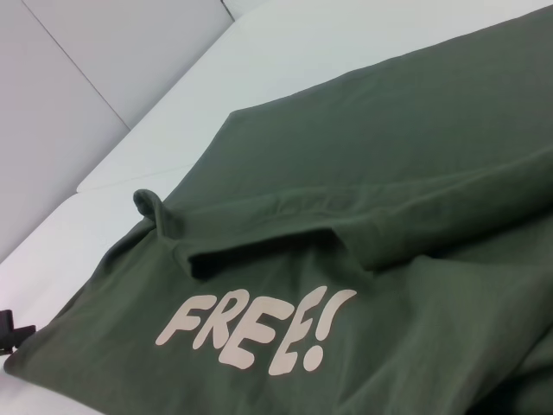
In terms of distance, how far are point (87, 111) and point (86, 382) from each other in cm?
66.8

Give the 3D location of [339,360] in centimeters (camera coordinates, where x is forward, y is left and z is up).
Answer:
(26.5, -2.9, -7.6)

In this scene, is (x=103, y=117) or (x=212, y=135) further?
(x=103, y=117)

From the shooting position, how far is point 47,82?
35.27 inches

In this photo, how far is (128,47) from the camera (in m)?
1.018

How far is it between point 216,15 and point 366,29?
0.609m

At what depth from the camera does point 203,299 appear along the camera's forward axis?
388 mm

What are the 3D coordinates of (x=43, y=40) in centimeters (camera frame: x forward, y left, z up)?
(89.7, 40.4, 28.6)

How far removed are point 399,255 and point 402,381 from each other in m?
0.092

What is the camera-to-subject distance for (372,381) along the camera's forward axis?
9.48 inches

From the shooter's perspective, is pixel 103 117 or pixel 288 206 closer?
pixel 288 206

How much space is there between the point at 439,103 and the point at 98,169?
0.665 m

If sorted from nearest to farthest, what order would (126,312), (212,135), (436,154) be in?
(436,154)
(126,312)
(212,135)

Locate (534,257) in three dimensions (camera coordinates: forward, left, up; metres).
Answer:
(0.258, -0.123, -0.024)

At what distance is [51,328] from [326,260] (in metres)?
0.296

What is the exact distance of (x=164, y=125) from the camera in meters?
0.892

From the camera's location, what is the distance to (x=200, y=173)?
0.609 m

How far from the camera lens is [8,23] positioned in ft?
2.803

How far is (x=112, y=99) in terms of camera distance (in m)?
0.987

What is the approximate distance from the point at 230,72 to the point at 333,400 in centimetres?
74.6

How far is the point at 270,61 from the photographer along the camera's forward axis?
815mm

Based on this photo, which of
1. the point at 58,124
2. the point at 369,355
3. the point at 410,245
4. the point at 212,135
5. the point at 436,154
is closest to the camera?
the point at 369,355

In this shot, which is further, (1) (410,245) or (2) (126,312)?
(2) (126,312)
